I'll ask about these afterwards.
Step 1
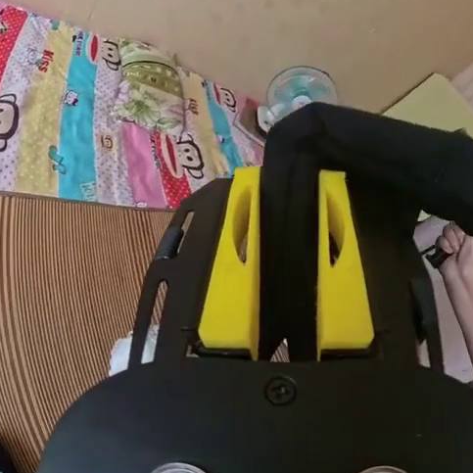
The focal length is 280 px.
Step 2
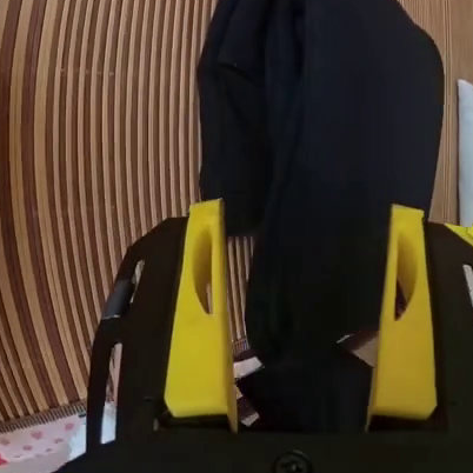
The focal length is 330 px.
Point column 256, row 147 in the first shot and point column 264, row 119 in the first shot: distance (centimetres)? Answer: Looks like 23.5 centimetres.
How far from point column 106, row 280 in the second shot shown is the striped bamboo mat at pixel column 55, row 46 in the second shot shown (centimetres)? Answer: Around 16.4 centimetres.
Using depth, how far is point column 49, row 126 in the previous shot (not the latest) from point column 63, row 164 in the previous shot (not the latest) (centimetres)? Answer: Roughly 13.4 centimetres in a straight line.
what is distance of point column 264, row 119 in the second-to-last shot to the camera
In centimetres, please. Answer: 144.3 centimetres or so.
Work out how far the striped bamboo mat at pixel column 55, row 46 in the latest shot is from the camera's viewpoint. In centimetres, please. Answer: 18.1 centimetres.
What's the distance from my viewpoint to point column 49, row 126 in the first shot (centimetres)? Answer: Looks like 67.5 centimetres.
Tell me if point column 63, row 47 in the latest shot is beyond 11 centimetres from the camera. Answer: Yes.
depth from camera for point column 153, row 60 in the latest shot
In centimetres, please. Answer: It's 22.1 centimetres away.
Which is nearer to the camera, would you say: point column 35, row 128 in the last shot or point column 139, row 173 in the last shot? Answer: Point column 35, row 128 in the last shot is closer.
